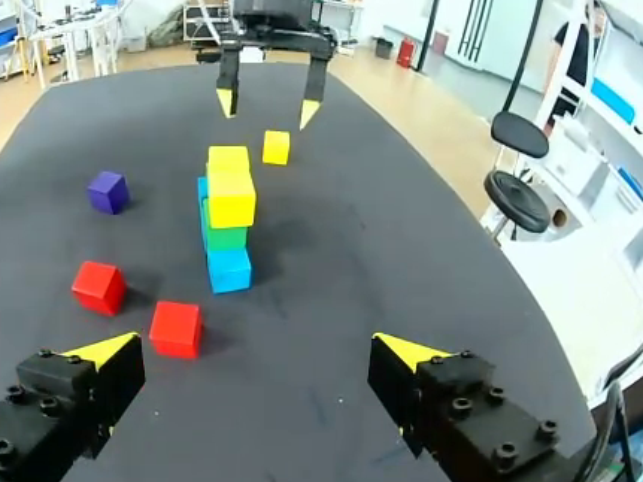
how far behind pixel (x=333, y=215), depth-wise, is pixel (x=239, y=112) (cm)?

12.3

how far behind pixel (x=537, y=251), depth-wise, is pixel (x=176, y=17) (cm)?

187.7

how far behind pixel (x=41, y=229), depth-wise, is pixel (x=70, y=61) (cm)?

145.5

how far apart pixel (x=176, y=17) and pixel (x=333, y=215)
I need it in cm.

395.8

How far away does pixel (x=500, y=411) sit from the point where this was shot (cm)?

5.8

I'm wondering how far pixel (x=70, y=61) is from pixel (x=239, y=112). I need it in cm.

261.8

